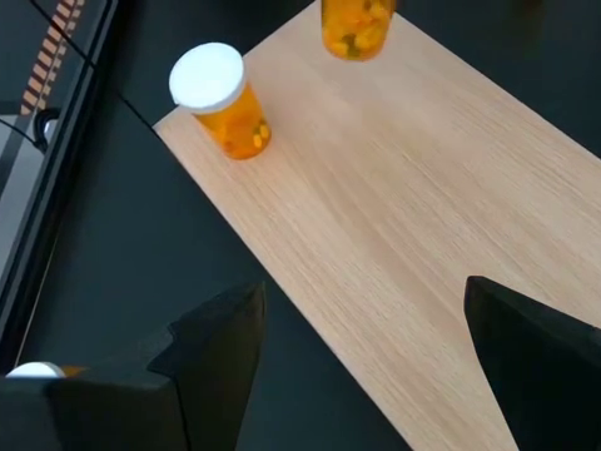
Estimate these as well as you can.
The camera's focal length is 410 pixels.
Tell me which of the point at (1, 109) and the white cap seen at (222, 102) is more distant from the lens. The point at (1, 109) lies farther out.
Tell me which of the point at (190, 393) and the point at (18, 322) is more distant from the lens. The point at (18, 322) lies farther out.
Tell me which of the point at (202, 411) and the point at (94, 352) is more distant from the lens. The point at (94, 352) lies farther out.
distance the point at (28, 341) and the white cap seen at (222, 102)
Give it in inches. Looks like 9.9 inches.
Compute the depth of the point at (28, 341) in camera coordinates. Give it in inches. Somewhere near 12.8 inches.
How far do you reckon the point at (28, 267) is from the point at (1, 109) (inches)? ~66.8 inches
